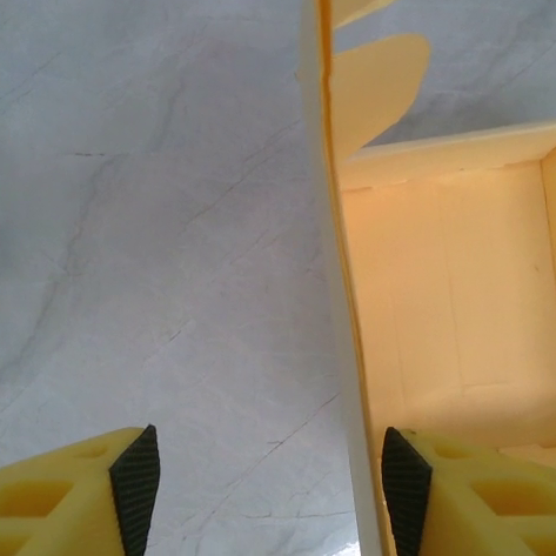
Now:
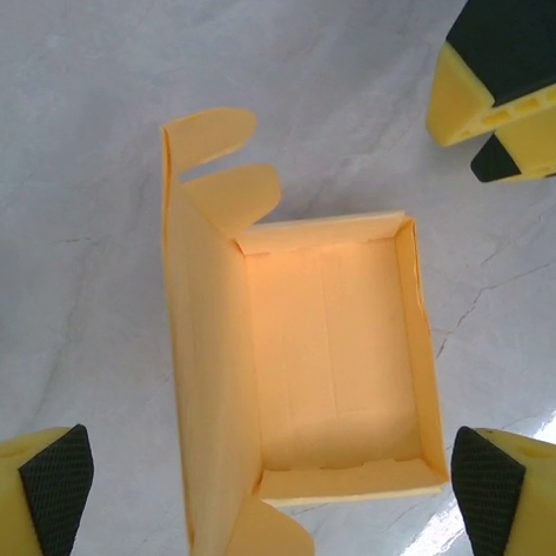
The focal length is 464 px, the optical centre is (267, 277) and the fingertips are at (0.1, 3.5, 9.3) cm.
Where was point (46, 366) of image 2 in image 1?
[39, 298]
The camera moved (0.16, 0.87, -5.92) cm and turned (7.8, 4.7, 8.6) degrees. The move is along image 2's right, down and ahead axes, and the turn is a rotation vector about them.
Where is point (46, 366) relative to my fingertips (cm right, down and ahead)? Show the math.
Same point in image 1: (39, 298)
Lens distortion: small
Corrected for the turn = (39, 298) rotated by (-7.8, -4.7, -8.6) degrees = (-5, 404)
Disparity in x = -5 - 46 = -51 px
Pixels from centre = -5 - 267 = -272 px
Depth = (focal length × move right - pixels from centre × move ahead) / disparity = (464 × 0.16 - (-272) × (-5.92)) / (-51) = (74.24 - 1610.24) / (-51) = -1536 / (-51) = 30.1 cm
Right of the camera = (x - centre x) × depth / focal length = (46 - 267) × 30.1 / 464 = -14.3 cm
Down from the camera = (y - centre y) × depth / focal length = (366 - 277) × 30.1 / 464 = 5.8 cm
Offset = (right, down, depth) - fingertips = (-14.3, 5.8, 30.1) - (0.1, 3.5, 9.3) = (-14.4, 2.3, 20.8) cm
Between the fingers? no
